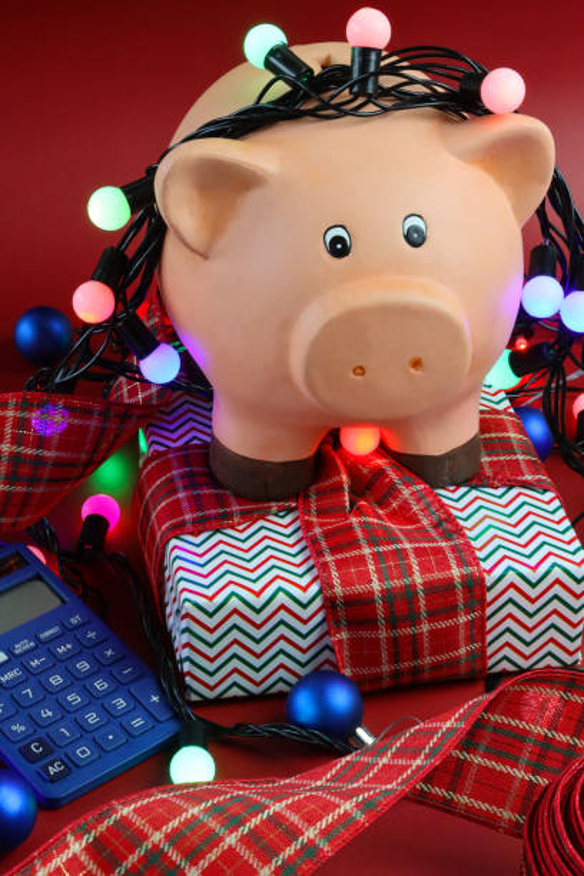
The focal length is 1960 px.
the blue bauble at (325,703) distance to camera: 82 cm
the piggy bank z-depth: 81 cm
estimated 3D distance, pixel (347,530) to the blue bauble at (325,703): 9 cm
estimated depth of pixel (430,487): 90 cm
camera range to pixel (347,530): 87 cm
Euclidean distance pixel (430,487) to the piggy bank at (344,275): 14 cm
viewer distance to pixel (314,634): 86 cm
